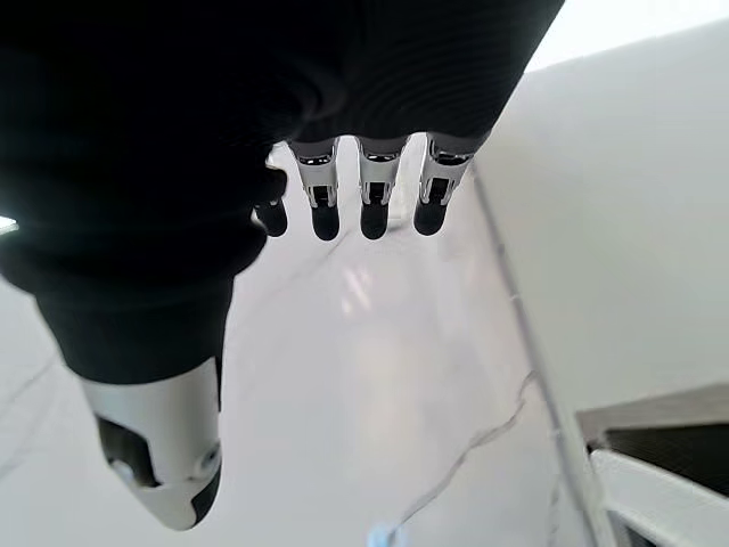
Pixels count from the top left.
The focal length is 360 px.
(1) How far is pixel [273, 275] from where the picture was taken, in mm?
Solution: 761
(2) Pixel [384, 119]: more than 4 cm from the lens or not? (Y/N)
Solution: Y.
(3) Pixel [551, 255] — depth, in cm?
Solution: 54
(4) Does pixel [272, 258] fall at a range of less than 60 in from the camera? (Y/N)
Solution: Y.
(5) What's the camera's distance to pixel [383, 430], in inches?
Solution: 25
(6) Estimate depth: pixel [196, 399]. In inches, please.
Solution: 3
